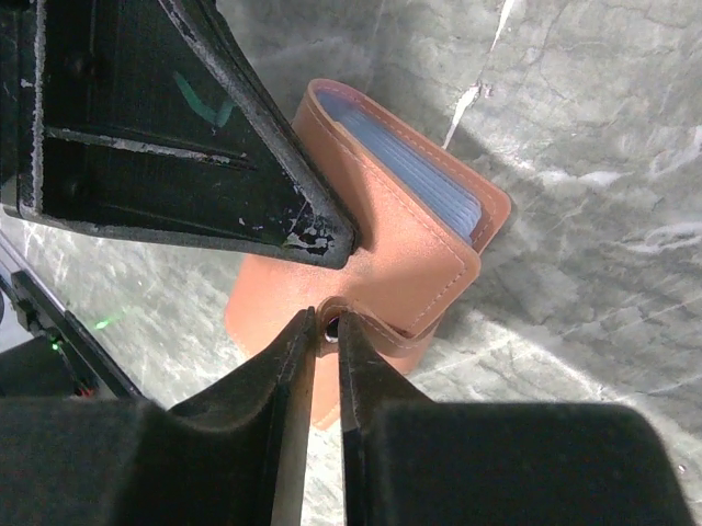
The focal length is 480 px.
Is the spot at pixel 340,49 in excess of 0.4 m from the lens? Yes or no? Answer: No
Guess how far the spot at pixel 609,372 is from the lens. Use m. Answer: Approximately 0.14 m
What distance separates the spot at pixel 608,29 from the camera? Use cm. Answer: Approximately 11 cm
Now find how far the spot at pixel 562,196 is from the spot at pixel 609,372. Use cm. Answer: Approximately 5 cm
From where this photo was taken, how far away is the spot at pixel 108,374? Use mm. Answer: Approximately 393 mm
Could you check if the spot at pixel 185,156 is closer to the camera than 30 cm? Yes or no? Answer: Yes
